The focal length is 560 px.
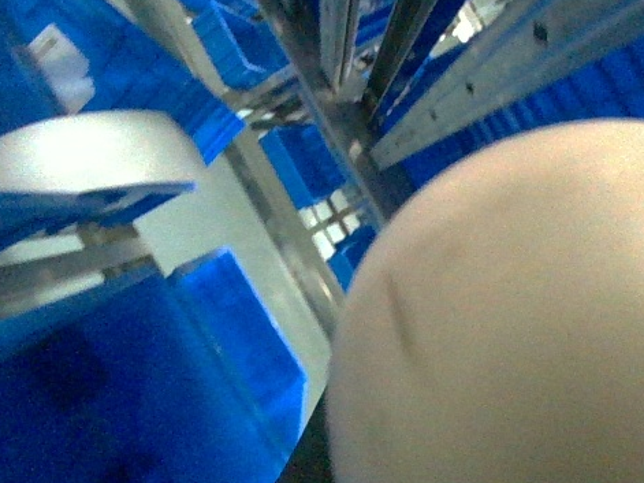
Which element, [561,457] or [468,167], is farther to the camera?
[468,167]

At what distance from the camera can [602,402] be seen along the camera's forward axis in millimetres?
59

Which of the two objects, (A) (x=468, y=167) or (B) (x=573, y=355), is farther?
(A) (x=468, y=167)

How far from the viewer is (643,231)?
2.50 inches

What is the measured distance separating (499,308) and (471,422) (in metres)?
0.014

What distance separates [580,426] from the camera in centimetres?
6.0

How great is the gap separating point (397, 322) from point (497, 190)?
0.077 ft

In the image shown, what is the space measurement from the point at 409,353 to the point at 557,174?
0.104ft

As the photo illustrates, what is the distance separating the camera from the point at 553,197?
0.071m

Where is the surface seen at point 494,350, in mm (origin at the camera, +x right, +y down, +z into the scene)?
(21, 13, 66)

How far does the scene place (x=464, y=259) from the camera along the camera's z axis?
0.241ft

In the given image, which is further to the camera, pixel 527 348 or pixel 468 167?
pixel 468 167

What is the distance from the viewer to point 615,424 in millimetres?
58

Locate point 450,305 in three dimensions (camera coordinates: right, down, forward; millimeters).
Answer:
(17, 8, 71)

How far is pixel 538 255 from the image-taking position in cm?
6.8

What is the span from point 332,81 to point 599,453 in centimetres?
86.9

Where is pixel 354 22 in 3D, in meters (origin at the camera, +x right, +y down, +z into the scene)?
(0.039, -0.263, 0.647)

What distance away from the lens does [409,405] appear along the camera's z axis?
71 mm

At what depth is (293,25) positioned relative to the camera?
2.962 feet
